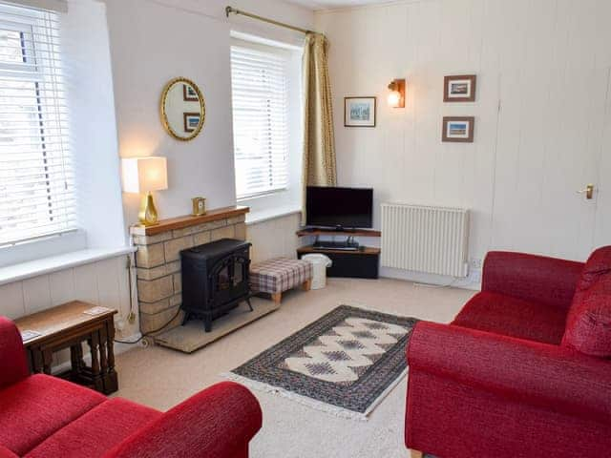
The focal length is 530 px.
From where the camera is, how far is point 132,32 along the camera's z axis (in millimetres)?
3438

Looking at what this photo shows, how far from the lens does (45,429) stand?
6.37 feet

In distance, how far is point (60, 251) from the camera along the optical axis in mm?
3406

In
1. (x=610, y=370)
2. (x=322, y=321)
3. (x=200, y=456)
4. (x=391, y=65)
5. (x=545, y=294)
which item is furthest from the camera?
(x=391, y=65)

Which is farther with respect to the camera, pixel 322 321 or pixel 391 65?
pixel 391 65

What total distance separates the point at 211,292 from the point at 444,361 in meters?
2.07

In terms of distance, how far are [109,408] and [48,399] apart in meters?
0.26

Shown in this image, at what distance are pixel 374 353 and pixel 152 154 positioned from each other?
6.63ft

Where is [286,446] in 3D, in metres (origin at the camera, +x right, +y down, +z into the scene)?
(-0.09, 1.03, 2.54)

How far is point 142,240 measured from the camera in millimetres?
3551

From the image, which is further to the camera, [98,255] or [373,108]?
[373,108]

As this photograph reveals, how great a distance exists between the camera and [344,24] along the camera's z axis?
519cm

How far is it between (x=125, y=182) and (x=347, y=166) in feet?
8.35

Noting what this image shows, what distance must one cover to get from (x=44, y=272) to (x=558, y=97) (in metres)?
3.97

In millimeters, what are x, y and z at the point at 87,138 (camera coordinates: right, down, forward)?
(-1412, -584, 3463)

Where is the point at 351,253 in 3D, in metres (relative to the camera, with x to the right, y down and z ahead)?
(0.45, 0.24, 5.20)

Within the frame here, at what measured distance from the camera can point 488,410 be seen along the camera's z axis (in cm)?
213

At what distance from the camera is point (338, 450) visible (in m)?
2.50

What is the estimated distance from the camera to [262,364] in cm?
337

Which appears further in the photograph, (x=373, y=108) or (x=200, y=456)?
(x=373, y=108)

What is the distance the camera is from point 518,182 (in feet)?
15.0

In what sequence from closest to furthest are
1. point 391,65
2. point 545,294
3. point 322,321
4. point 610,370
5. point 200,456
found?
1. point 200,456
2. point 610,370
3. point 545,294
4. point 322,321
5. point 391,65

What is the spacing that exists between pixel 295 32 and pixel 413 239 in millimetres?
2239
